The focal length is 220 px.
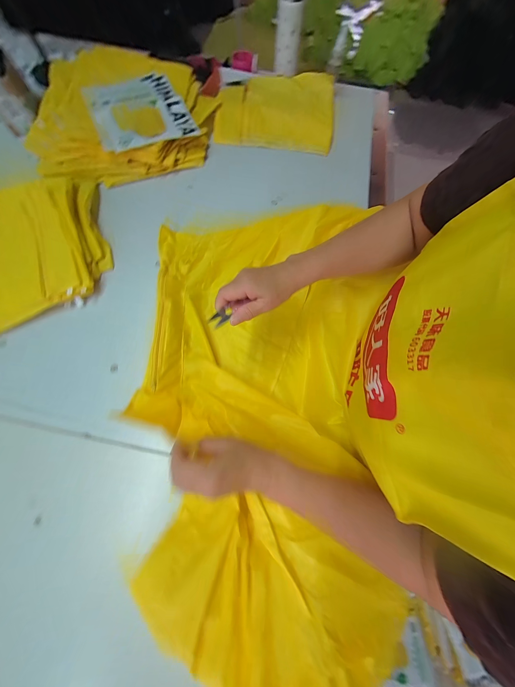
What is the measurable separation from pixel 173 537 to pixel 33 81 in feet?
4.18

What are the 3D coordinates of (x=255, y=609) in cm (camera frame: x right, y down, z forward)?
(-0.3, 33.1, 27.1)

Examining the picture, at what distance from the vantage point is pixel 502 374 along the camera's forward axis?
12.4cm

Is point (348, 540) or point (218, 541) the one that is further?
point (218, 541)

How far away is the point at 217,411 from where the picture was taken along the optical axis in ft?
1.20

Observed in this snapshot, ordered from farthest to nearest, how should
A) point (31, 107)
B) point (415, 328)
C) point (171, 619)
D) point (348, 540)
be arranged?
point (31, 107), point (171, 619), point (348, 540), point (415, 328)

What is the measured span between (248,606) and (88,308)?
1.815ft

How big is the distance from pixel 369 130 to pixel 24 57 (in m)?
1.19

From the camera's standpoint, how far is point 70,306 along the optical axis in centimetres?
44.1

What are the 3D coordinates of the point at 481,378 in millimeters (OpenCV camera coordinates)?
(136, 22, 133)

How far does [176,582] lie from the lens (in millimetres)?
276

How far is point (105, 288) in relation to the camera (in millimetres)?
468

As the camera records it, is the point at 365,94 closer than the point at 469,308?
No

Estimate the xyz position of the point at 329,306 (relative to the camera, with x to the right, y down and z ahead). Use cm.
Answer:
(13.4, -6.8, 40.1)

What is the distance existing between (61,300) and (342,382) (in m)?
0.56

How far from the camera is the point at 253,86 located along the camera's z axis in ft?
2.11

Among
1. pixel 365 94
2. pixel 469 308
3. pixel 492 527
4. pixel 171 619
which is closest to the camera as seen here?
pixel 492 527

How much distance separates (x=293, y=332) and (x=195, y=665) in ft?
1.49

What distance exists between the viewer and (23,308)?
0.42 metres

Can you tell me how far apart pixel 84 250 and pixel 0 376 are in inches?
11.09

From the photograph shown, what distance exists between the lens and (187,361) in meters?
0.39

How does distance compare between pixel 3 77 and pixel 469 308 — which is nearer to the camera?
pixel 469 308

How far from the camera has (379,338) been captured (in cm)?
25.2
